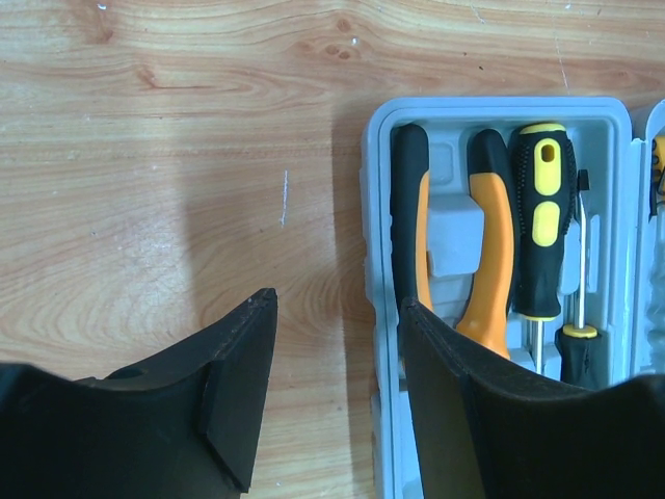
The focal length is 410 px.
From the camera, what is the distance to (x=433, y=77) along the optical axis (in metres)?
0.174

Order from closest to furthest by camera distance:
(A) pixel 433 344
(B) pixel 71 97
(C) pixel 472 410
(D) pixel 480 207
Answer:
(C) pixel 472 410
(A) pixel 433 344
(B) pixel 71 97
(D) pixel 480 207

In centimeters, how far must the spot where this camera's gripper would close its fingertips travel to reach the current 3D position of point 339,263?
2.9

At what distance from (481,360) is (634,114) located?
17.1 centimetres

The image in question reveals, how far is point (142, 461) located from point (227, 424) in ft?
0.106

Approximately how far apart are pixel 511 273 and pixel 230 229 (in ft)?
0.386

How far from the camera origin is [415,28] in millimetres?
169

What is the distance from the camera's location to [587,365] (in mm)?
185

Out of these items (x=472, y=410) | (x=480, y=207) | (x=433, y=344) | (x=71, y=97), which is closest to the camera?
(x=472, y=410)

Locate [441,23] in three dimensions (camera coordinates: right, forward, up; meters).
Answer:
(0.044, 0.171, 0.098)

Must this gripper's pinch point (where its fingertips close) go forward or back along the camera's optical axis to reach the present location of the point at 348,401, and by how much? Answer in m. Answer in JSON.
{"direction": "forward", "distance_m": 0.035}

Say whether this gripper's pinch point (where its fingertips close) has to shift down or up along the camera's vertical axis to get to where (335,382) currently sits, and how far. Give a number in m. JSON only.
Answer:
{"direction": "down", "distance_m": 0.039}

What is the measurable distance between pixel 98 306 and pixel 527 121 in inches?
7.28

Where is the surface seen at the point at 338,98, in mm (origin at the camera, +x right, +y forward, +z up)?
(0, 165, 63)

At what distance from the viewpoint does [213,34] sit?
151 millimetres

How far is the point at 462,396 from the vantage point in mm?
72

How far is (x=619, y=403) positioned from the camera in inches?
1.47

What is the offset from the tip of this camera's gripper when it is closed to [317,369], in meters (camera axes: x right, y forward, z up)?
(-0.009, 0.030, -0.033)

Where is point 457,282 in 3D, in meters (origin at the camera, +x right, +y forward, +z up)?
(0.053, 0.180, -0.013)

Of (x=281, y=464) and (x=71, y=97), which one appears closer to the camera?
(x=71, y=97)

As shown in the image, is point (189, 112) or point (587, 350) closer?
point (189, 112)

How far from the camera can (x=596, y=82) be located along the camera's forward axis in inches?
7.63

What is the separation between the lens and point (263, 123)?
159mm

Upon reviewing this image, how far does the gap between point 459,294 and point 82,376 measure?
159 mm

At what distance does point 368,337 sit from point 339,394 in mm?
29

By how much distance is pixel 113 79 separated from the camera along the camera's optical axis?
0.145m

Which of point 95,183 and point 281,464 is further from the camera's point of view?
point 281,464
